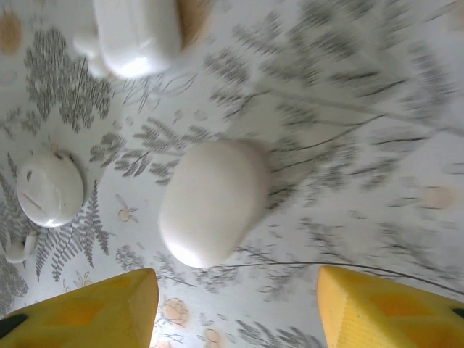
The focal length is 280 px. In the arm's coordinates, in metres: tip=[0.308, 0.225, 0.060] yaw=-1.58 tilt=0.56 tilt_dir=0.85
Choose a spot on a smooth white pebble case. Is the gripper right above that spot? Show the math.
Smooth white pebble case: pixel (212, 202)
Spot straight below the gripper: (278, 240)
Offset right in the image ≈ -0.020 m
Offset up in the image ≈ 0.022 m
Image right, in the arm's axes = (cos(yaw), sin(yaw)) = (cos(-1.58), sin(-1.58)) = (-0.009, -1.000)
Image up, in the arm's axes = (-sin(yaw), cos(yaw)) = (1.000, -0.009)
Move = offset right × image right + offset up × image up = -0.020 × (-0.009, -1.000) + 0.022 × (1.000, -0.009) = (0.022, 0.020) m
New position = tip + move = (0.308, 0.225) + (0.022, 0.020) = (0.330, 0.245) m
Distance to move = √(0.022² + 0.020²) = 0.030 m
Lined up (within 0.02 m)? 0.030 ≥ 0.02, so no
